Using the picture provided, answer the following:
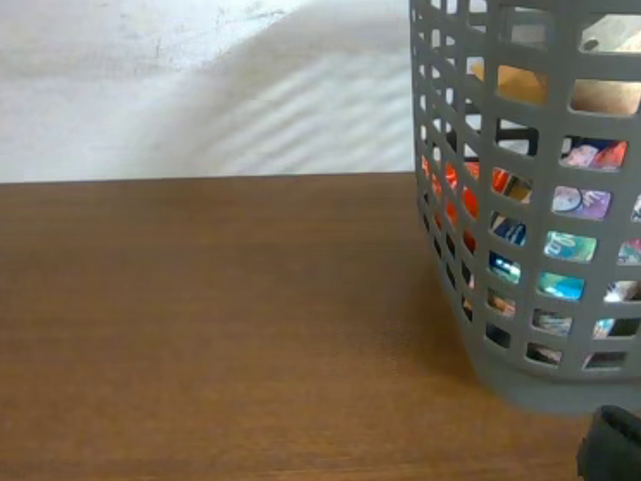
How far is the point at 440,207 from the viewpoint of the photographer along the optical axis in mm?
379

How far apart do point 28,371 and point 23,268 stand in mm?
141

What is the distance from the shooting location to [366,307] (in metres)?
0.41

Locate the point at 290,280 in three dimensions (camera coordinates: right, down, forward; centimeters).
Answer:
(-2.4, 3.2, 44.6)

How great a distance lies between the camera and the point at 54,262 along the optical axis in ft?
1.56

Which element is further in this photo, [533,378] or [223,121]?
[223,121]

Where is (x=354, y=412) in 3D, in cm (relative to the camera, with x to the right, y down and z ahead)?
(1.9, 10.1, 32.7)

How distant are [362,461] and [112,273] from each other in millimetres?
269

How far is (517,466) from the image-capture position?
294mm

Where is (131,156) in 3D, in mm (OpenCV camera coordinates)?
(-209, -94, 614)

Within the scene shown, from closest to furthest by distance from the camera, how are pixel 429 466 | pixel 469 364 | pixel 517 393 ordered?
1. pixel 429 466
2. pixel 517 393
3. pixel 469 364

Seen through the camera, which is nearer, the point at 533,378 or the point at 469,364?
the point at 533,378

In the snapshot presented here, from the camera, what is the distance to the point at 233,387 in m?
0.34

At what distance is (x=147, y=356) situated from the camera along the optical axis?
1.213 ft

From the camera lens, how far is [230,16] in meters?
0.55

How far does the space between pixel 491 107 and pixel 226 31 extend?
1.249 ft

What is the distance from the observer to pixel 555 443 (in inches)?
12.07

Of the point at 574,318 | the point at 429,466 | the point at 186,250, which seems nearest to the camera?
the point at 574,318

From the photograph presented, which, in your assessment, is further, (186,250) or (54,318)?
(186,250)

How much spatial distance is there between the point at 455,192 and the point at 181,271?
244 millimetres

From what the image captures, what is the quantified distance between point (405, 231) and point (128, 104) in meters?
0.32

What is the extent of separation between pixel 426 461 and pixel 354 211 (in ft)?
0.96

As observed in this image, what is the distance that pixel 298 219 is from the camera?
538 millimetres
